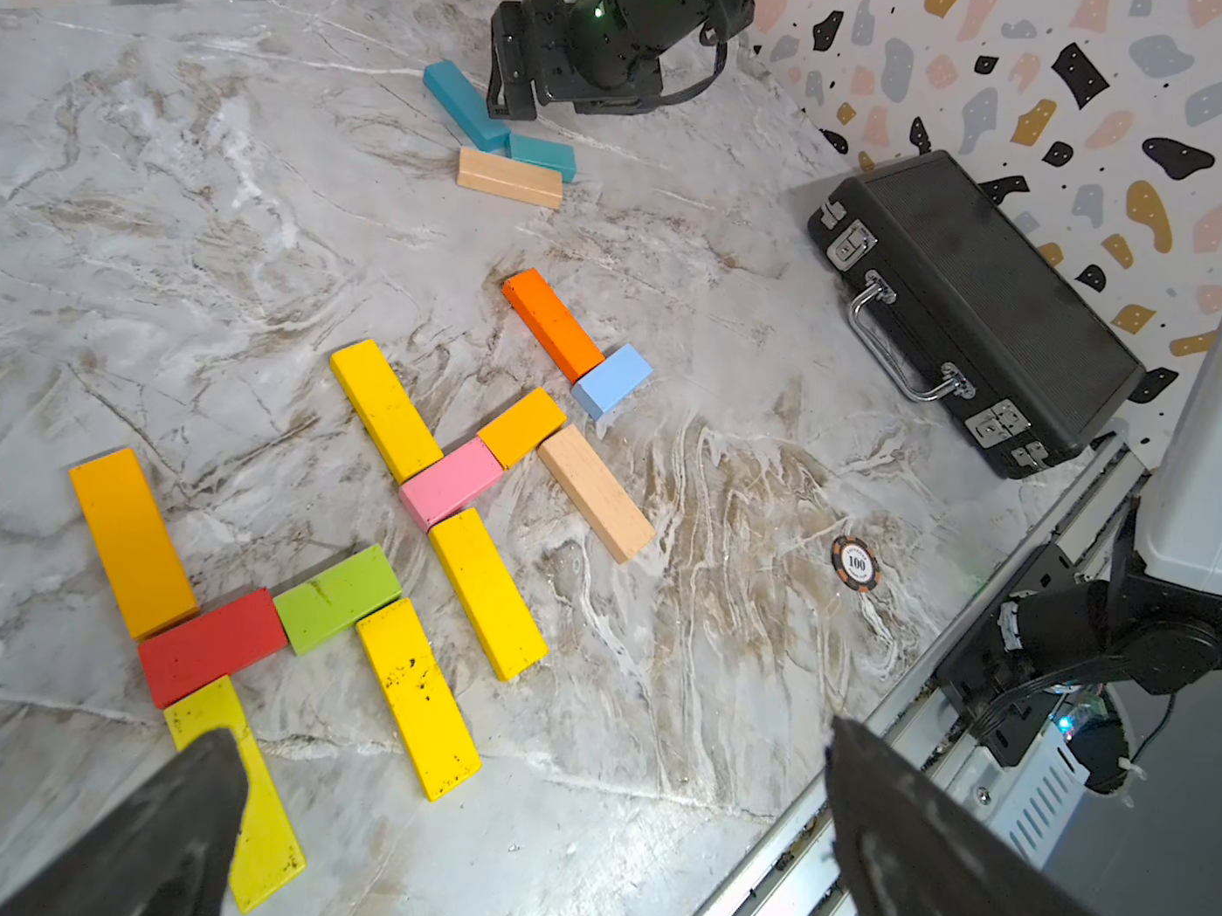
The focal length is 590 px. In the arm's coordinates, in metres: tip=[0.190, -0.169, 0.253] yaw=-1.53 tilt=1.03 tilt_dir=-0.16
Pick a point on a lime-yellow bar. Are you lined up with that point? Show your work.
Lime-yellow bar: at (267, 831)
Spot straight below the gripper: (382, 777)
Error right in the image ≈ -0.048 m
Error up in the image ≈ -0.020 m
Image right, in the arm's axes = (cos(yaw), sin(yaw)) = (cos(-1.53), sin(-1.53)) = (0.041, -0.999)
Image up, in the arm's axes = (-sin(yaw), cos(yaw)) = (0.999, 0.041)
Move = error right × image right + error up × image up = -0.048 × (0.041, -0.999) + (-0.020) × (0.999, 0.041) = (-0.022, 0.047) m
New position = tip + move = (0.190, -0.169) + (-0.022, 0.047) = (0.168, -0.122) m
Distance to move = √((-0.022)² + 0.047²) = 0.052 m
Lined up (within 0.02 m)? 0.052 ≥ 0.02, so no
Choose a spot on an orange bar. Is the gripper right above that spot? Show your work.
Orange bar: at (132, 538)
Spot straight below the gripper: (382, 777)
Error right in the image ≈ -0.136 m
Error up in the image ≈ 0.098 m
Image right, in the arm's axes = (cos(yaw), sin(yaw)) = (cos(-1.53), sin(-1.53)) = (0.041, -0.999)
Image up, in the arm's axes = (-sin(yaw), cos(yaw)) = (0.999, 0.041)
Move = error right × image right + error up × image up = -0.136 × (0.041, -0.999) + 0.098 × (0.999, 0.041) = (0.092, 0.140) m
New position = tip + move = (0.190, -0.169) + (0.092, 0.140) = (0.282, -0.029) m
Distance to move = √(0.092² + 0.140²) = 0.168 m
Lined up (within 0.02 m)? 0.168 ≥ 0.02, so no
